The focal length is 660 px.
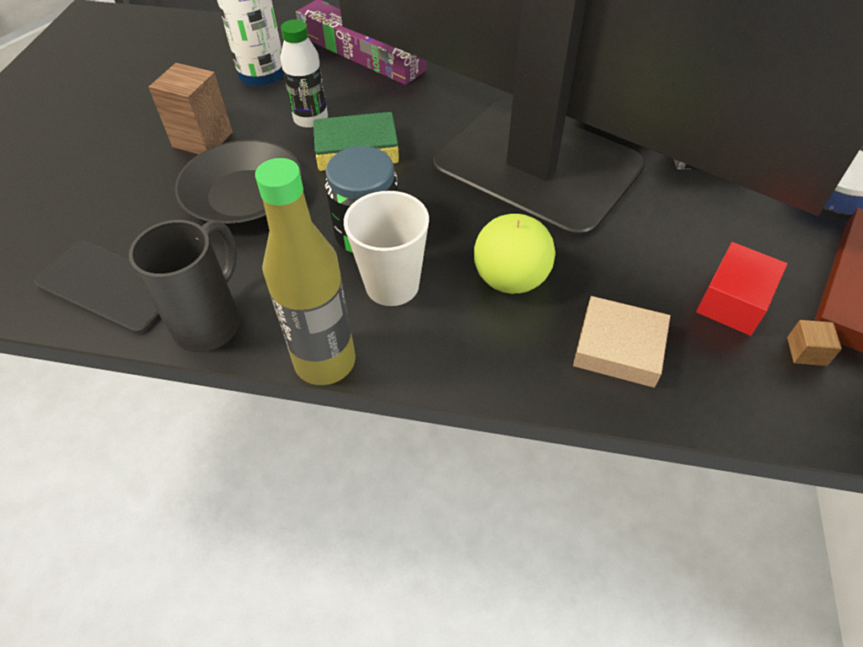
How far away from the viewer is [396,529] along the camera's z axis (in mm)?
1429

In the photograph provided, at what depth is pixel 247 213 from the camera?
75.7 cm

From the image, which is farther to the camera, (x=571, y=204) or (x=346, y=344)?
(x=571, y=204)

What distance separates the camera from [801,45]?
53.9 centimetres

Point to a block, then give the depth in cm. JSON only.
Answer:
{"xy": [813, 343], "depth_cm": 60.5}

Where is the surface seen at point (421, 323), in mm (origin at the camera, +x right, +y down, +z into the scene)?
(-10, 0, 663)

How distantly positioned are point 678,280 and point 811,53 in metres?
0.240

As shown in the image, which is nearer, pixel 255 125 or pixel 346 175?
pixel 346 175

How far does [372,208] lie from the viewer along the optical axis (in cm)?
64.8

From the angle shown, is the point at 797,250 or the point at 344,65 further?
the point at 344,65

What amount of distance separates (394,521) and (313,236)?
3.501 feet

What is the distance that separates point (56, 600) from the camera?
53.08 inches

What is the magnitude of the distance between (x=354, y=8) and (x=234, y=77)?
0.725 feet

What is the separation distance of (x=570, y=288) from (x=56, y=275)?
545mm

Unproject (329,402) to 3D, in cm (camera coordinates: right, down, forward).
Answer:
(-9.8, 7.6, 63.1)

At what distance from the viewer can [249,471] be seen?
151.5 cm

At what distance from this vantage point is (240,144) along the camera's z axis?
80.4 centimetres

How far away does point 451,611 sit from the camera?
4.352 feet
